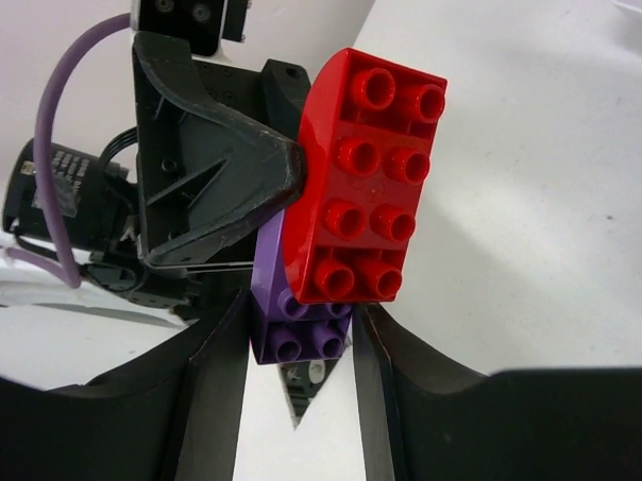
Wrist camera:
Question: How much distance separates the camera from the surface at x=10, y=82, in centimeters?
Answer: I'd say 54.1 centimeters.

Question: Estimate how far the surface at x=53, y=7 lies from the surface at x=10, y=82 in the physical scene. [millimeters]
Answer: Around 114 millimeters, point to point.

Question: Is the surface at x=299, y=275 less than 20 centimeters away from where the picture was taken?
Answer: Yes

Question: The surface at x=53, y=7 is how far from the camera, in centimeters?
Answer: It's 51.7 centimeters away.

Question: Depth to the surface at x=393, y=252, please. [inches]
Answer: Approximately 4.5 inches.

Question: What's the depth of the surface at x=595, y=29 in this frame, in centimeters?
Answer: 27.5 centimeters.

